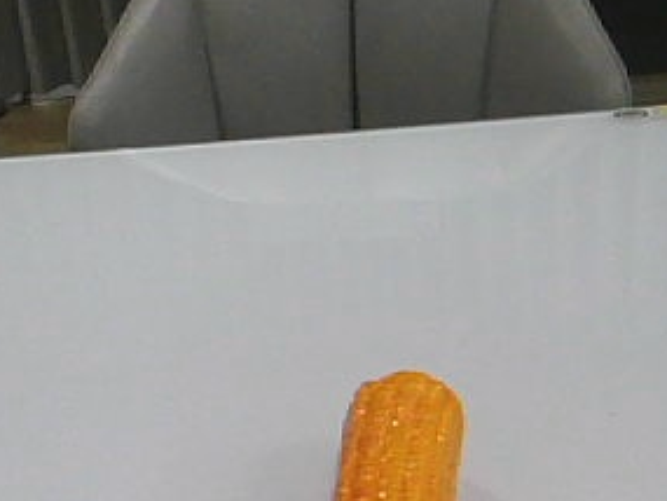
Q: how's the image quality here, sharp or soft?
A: Soft and a bit grainy
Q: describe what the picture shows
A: An orange-yellow ear of corn, cut off by the bottom of the frame, lies on a plain whitish table with a grey chair behind it.
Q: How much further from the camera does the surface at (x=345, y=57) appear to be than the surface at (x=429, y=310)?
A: approx. 47.0cm
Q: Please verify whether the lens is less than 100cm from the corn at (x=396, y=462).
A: yes
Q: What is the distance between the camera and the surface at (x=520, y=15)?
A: approx. 98.7cm
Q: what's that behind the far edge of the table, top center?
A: It looks like the grey padded backrest of a chair.
